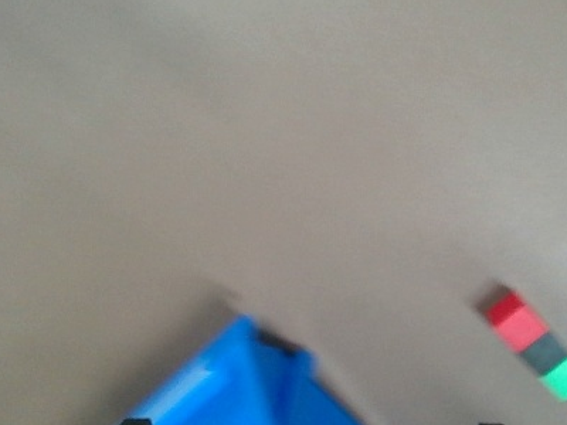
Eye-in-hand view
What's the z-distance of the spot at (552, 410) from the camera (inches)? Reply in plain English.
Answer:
Relative to the camera, the spot at (552, 410) sits at a depth of 20.0 in.
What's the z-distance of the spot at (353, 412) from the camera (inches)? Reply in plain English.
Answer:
Relative to the camera, the spot at (353, 412) sits at a depth of 21.1 in.
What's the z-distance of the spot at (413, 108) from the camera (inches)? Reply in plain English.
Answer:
Relative to the camera, the spot at (413, 108) sits at a depth of 18.6 in.
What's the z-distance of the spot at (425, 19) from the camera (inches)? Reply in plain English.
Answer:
Relative to the camera, the spot at (425, 19) sits at a depth of 18.0 in.
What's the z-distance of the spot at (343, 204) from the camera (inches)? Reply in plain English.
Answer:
Relative to the camera, the spot at (343, 204) sits at a depth of 19.6 in.
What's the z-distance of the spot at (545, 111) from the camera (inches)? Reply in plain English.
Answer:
Relative to the camera, the spot at (545, 111) sits at a depth of 18.0 in.
